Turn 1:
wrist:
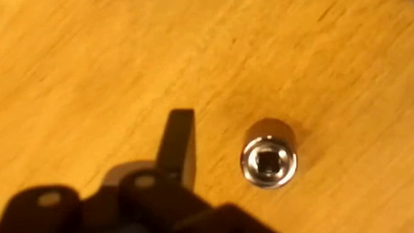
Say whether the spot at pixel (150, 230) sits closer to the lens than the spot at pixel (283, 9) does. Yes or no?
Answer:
yes
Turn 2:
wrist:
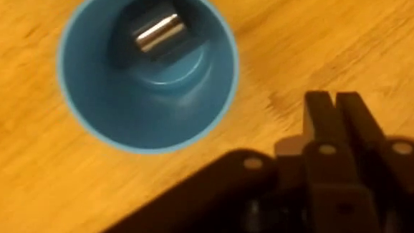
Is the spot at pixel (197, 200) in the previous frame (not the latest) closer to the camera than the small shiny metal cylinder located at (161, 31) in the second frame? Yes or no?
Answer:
yes
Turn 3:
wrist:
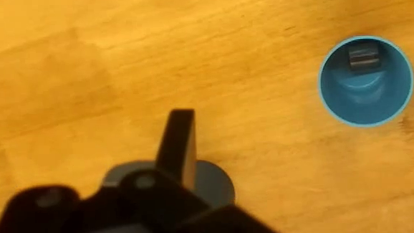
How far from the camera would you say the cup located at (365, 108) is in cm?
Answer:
48.6 cm
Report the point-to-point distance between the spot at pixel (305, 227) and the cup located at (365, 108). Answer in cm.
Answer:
15.3 cm
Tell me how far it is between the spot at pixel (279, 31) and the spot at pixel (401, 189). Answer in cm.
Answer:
20.3 cm
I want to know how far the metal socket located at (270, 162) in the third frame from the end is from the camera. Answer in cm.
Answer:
24.6 cm
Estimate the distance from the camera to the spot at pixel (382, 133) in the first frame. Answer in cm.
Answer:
26.2 cm
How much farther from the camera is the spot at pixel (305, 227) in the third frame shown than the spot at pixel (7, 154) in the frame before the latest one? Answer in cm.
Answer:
23.7 cm
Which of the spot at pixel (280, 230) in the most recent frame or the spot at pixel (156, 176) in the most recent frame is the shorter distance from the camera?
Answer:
the spot at pixel (156, 176) in the most recent frame
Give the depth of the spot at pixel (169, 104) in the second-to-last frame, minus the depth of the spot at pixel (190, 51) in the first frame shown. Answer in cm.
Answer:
4.6 cm
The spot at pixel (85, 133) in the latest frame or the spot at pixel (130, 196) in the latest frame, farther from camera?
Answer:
the spot at pixel (85, 133) in the latest frame
